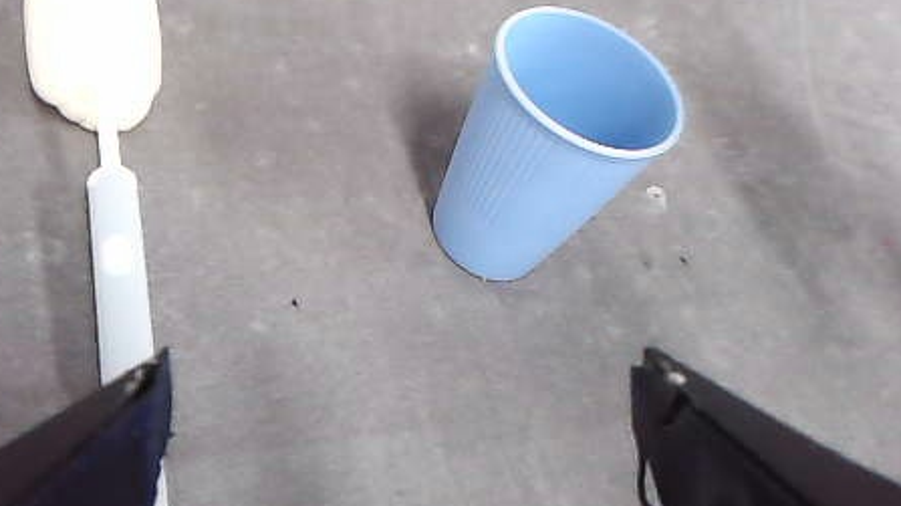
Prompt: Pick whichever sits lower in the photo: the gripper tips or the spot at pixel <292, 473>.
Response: The spot at pixel <292, 473> is lower in the photo.

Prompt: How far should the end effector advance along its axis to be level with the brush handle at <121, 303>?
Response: Still 18.1 centimetres.

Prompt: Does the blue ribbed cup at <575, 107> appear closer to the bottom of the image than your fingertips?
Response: No.

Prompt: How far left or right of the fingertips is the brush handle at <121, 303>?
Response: From here, 10.2 centimetres to the left.

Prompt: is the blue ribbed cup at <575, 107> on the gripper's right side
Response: Yes.

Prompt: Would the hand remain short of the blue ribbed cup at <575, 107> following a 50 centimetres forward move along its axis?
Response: No.

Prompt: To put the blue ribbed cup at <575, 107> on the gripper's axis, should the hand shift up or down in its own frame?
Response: You'd move down.

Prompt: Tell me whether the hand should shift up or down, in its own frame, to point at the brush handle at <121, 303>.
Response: The gripper should go down.

